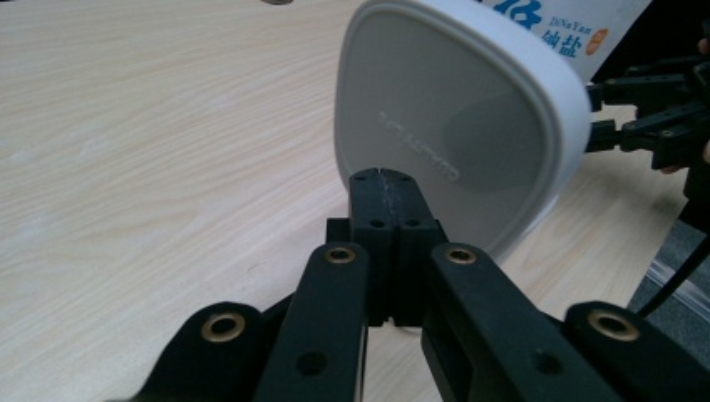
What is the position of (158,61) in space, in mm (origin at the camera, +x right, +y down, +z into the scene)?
(-191, -136, 352)

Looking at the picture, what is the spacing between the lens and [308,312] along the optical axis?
0.060 m

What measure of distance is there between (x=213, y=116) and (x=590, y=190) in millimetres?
348

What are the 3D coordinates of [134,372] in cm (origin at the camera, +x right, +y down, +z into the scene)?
(-11.0, 8.7, 18.1)

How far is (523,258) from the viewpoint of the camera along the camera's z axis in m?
0.270

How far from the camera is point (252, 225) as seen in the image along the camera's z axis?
9.79 inches

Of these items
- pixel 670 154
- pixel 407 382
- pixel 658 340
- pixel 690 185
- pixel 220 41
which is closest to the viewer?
pixel 658 340

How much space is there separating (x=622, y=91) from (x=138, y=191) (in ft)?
1.256

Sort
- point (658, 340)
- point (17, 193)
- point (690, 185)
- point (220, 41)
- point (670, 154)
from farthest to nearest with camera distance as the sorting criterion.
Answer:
point (220, 41)
point (690, 185)
point (670, 154)
point (17, 193)
point (658, 340)

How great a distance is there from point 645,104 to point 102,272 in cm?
41.0

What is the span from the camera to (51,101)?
0.964 ft

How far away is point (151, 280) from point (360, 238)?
7.04 inches

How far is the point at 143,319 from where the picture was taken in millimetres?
198

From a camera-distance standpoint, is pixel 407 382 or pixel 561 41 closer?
pixel 407 382

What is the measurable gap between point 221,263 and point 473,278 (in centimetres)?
19.2

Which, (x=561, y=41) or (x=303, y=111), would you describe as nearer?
(x=561, y=41)

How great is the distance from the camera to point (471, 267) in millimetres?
72

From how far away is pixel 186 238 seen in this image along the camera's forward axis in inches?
9.20

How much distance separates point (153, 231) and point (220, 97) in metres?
0.151

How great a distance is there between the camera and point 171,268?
220 millimetres

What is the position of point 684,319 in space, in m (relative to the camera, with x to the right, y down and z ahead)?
(0.975, 0.351, 1.062)

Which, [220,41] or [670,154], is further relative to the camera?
[220,41]

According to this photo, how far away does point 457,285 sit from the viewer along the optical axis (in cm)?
6.6
